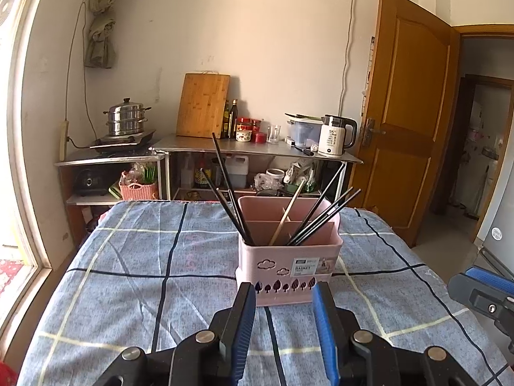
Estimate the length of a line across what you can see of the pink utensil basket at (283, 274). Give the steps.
Real span ≈ 14.4 cm
Edges: (238, 250), (338, 253)
Apparent span = sqrt((338 - 238)^2 + (253 - 250)^2) = 100 px
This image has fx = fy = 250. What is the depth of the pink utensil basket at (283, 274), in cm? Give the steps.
Depth = focal length * real span / apparent span = 250 * 14.4 / 100 = 36.0 cm
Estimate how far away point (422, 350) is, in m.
0.308
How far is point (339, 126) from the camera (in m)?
1.297
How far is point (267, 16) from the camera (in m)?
1.257
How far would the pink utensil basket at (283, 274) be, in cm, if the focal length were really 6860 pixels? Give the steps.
Depth = focal length * real span / apparent span = 6860 * 14.4 / 100 = 987.8 cm
